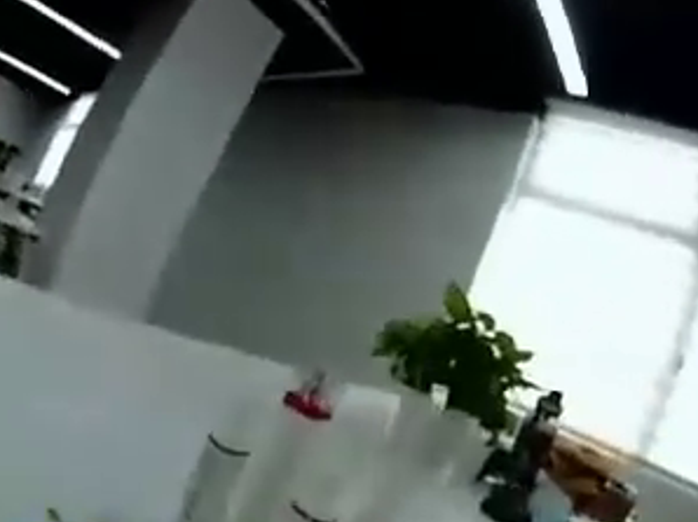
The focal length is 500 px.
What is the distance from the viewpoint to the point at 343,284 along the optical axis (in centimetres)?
290.5

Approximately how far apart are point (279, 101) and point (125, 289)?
195.3cm

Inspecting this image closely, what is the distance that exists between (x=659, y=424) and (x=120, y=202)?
2.98m

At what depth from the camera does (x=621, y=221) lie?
2.29 m

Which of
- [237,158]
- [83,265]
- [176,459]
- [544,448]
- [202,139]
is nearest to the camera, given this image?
[176,459]

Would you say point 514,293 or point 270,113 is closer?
point 514,293

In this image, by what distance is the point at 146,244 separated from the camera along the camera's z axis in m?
2.71

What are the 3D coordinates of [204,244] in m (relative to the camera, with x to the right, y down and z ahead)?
(-1.065, -0.131, 3.586)

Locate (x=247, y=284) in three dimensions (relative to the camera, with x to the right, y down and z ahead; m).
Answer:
(-0.673, 0.152, 3.241)

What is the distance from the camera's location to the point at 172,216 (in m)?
2.81

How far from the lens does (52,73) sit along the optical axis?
3.87m

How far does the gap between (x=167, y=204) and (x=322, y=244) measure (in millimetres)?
970

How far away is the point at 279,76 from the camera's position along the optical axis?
3.66 meters

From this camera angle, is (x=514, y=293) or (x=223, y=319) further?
(x=223, y=319)

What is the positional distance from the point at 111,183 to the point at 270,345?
1.35 metres

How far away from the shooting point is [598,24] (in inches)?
82.96

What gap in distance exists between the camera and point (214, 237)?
11.665ft

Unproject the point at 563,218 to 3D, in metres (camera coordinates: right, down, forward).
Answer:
(1.129, -0.237, 2.445)

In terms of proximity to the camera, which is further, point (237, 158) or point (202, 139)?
point (237, 158)

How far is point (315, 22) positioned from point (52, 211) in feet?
6.23

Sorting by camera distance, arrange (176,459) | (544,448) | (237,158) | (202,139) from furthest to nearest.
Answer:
(237,158) → (202,139) → (544,448) → (176,459)

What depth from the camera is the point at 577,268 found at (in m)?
2.33

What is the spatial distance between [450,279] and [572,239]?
69.0 cm
